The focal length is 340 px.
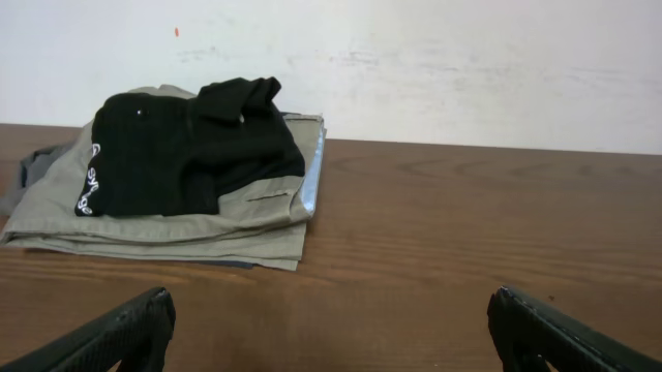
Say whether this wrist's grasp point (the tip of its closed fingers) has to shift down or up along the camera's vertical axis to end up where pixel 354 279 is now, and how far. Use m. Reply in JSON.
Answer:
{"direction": "down", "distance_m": 0.057}

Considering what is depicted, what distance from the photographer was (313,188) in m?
0.363

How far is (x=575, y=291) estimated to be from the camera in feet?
1.111

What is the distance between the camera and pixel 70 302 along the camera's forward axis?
0.279 metres

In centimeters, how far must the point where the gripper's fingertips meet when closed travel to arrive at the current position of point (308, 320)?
20.5

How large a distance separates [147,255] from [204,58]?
1.117ft

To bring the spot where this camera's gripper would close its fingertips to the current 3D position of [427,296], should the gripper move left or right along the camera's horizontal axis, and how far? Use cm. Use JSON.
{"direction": "right", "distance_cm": 9.0}

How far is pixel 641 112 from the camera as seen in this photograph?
24.04 inches

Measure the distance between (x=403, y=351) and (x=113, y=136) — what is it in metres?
0.348

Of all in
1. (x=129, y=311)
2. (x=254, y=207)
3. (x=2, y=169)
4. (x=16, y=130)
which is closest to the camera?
(x=129, y=311)

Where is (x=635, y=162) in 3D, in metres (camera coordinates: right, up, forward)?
(0.581, 0.046, 0.639)

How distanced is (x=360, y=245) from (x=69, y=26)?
54.2 cm

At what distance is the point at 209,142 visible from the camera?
1.125ft

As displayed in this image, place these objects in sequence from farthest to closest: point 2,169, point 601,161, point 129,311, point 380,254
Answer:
point 601,161 > point 2,169 > point 380,254 > point 129,311

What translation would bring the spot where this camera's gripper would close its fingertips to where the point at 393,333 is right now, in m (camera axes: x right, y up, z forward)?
(0.051, -0.089, 0.185)

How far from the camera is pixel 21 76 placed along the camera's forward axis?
1.755 feet

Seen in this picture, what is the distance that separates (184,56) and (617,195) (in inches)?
28.08

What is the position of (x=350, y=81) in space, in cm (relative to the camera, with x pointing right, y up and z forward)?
(2.7, 17.5, 55.5)

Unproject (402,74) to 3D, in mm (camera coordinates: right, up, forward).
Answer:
(114, 185, 554)

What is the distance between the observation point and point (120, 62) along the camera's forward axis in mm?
529

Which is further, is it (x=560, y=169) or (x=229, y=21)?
(x=560, y=169)

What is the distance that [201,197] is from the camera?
32.5cm

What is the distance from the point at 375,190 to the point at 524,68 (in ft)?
1.126

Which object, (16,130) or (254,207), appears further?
(16,130)

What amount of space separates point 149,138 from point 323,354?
273mm

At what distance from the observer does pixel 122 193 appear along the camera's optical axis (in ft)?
1.048

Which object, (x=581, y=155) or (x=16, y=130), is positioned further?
(x=581, y=155)
